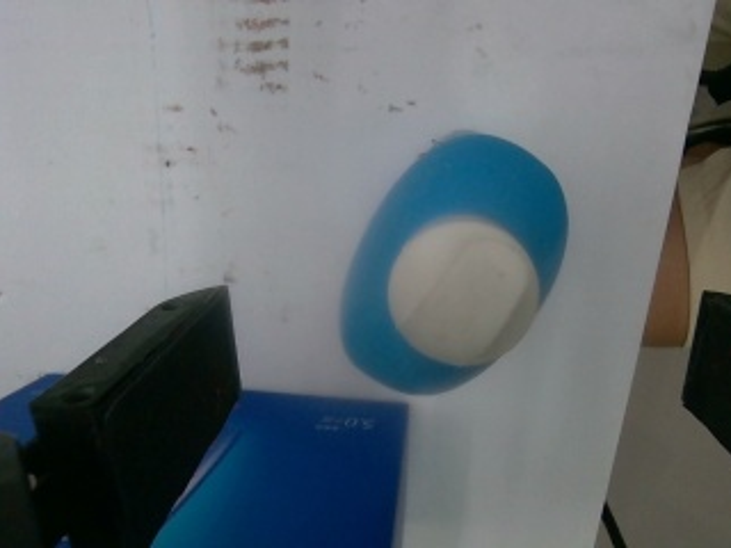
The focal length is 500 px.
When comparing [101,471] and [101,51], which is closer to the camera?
[101,471]

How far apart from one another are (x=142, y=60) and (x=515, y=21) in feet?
0.65

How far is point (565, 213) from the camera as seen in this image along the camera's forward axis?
26.6cm

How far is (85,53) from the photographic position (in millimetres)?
280

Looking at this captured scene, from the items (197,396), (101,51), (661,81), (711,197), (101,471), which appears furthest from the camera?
(711,197)

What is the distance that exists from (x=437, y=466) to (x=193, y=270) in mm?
197

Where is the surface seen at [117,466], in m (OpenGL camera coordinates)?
(-0.031, -0.024, -0.065)

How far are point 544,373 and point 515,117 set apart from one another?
0.498ft

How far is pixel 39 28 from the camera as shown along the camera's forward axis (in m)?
0.28

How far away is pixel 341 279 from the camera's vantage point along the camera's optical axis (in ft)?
0.97

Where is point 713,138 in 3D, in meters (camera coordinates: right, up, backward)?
(0.419, 0.164, -0.559)

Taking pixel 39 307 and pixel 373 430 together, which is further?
pixel 39 307

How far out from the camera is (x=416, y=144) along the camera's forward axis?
10.57 inches

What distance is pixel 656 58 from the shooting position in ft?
0.79

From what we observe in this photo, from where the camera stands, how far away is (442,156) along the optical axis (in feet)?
0.86

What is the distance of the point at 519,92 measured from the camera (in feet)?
0.83

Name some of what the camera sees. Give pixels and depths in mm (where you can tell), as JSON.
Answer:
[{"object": "blue bottle", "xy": [455, 297]}, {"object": "blue box", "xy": [291, 469], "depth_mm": 251}]

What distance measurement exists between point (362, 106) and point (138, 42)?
0.406ft
